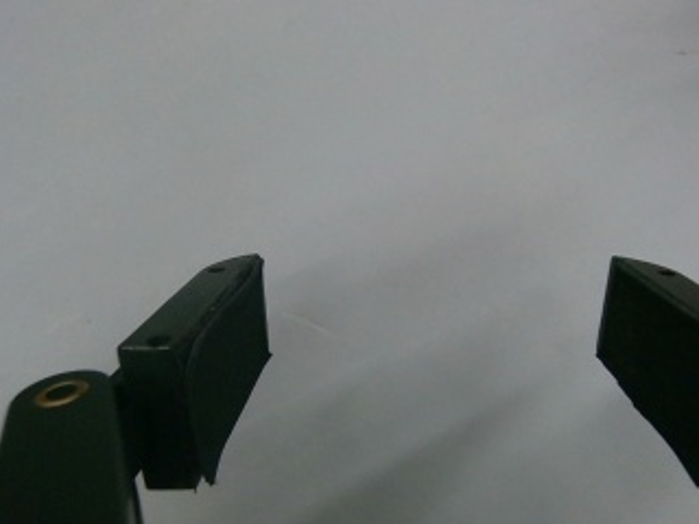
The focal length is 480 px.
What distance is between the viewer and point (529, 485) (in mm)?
115

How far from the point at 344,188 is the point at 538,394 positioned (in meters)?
0.09

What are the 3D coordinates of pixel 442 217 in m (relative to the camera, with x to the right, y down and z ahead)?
(0.030, -0.015, 0.153)

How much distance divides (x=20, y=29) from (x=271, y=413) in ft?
0.62

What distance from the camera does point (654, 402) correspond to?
0.261ft

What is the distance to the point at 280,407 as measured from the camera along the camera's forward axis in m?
0.13

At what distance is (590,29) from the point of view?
193 millimetres

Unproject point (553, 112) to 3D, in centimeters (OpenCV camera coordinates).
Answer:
(7.7, -5.6, 17.2)

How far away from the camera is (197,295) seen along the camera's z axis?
3.25 inches

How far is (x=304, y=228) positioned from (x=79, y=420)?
98 millimetres

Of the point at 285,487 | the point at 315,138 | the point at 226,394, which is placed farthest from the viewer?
the point at 315,138

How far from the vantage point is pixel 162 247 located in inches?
5.95

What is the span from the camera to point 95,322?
141mm

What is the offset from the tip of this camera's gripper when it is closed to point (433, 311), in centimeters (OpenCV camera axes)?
(0.6, 0.7, 2.6)

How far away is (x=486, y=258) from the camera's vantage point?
145mm

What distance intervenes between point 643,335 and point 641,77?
0.15 m

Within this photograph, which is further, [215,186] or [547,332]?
[215,186]

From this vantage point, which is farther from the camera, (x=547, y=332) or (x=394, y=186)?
(x=394, y=186)

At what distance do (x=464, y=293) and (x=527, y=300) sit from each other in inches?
0.75

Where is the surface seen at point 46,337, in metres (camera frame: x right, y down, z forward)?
(-0.084, 0.021, 0.139)

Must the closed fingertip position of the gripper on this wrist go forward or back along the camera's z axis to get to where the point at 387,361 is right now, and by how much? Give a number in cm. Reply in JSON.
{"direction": "forward", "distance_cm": 1.9}

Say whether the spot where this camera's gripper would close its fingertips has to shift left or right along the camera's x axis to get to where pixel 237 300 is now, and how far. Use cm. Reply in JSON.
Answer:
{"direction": "left", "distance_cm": 3.9}

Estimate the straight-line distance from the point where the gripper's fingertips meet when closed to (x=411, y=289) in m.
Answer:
0.03

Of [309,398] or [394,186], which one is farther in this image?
[394,186]

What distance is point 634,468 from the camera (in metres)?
0.12

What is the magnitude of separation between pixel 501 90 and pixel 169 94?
0.410 ft

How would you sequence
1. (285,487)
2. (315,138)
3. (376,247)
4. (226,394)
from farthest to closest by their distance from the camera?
(315,138) > (376,247) > (285,487) > (226,394)
